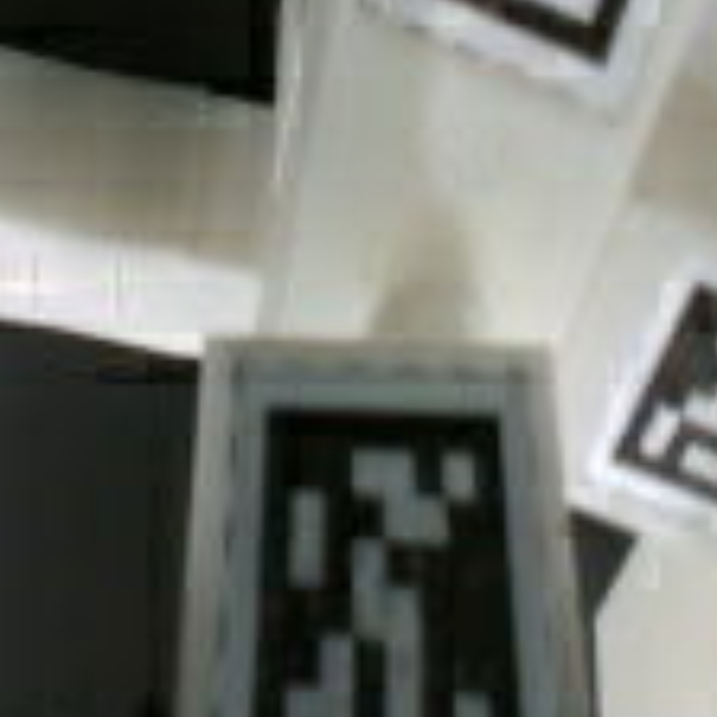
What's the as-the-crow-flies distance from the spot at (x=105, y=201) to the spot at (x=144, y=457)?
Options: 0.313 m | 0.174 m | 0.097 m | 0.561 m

0.097 m

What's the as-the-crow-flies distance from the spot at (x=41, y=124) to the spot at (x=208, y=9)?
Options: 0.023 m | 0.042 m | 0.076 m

0.042 m

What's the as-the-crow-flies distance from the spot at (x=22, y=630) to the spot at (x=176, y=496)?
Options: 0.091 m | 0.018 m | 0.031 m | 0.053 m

0.091 m

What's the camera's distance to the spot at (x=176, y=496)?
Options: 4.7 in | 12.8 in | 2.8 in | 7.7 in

12.8 in

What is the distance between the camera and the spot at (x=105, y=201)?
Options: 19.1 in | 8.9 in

8.9 in

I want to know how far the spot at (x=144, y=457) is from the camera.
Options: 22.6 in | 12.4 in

12.4 in

